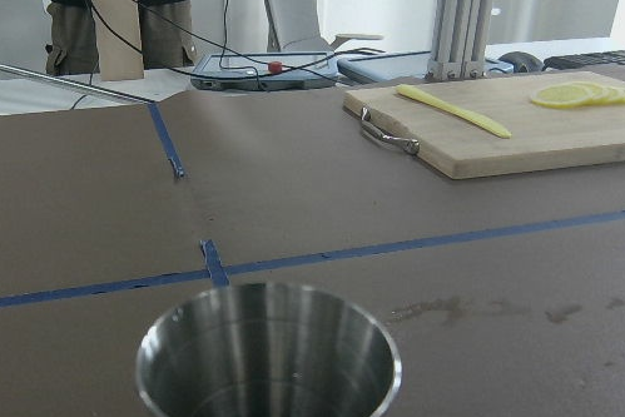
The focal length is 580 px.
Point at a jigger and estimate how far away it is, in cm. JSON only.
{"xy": [269, 382], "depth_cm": 20.9}
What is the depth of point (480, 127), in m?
0.536
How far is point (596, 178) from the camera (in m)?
0.468
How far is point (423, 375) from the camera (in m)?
0.272
